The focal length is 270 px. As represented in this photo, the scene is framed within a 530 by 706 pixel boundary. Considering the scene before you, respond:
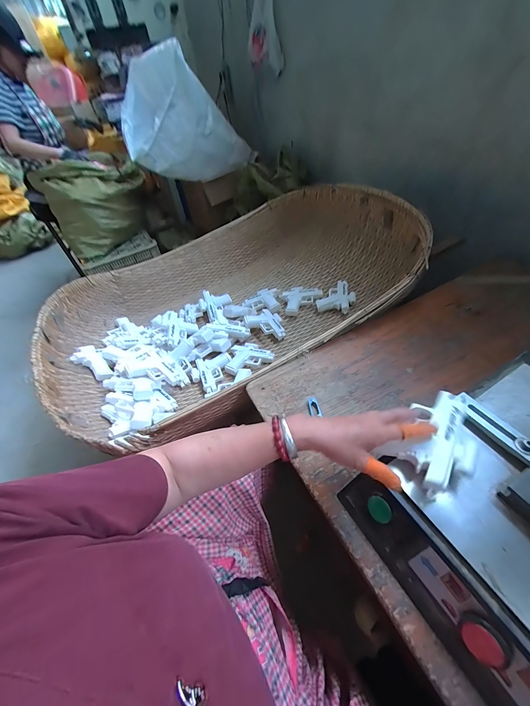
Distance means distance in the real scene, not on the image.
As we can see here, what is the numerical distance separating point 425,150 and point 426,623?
4.227 feet

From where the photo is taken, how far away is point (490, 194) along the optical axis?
90.1 cm

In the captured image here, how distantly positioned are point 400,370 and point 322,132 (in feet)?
4.73

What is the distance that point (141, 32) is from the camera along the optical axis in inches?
52.73

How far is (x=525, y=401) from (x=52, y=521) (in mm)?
608

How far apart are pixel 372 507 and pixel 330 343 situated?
37.5 cm

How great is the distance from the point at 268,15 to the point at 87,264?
4.708 ft

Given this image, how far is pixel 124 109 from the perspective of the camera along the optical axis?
1099 mm

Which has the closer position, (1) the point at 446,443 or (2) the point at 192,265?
(1) the point at 446,443

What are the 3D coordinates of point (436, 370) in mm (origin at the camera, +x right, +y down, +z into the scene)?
(369, 38, 589)

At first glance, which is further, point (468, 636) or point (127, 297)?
point (127, 297)

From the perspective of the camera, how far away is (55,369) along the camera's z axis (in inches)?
27.17

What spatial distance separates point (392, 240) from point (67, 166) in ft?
4.92

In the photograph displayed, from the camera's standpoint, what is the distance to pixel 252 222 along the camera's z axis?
115.5 cm

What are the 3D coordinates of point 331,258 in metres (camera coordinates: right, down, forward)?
(0.261, -0.369, 1.067)

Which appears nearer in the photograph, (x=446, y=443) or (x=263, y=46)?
(x=446, y=443)

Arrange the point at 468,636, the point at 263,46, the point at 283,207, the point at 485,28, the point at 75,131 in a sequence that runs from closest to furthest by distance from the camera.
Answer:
the point at 468,636, the point at 485,28, the point at 283,207, the point at 263,46, the point at 75,131

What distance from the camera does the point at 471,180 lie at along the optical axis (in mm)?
918

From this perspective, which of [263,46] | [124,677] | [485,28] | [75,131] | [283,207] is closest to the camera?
[124,677]

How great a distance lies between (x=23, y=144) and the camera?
1279 mm

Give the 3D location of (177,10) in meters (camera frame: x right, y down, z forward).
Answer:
(-0.423, -1.661, 1.320)

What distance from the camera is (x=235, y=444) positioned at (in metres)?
0.36

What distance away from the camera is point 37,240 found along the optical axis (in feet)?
6.94
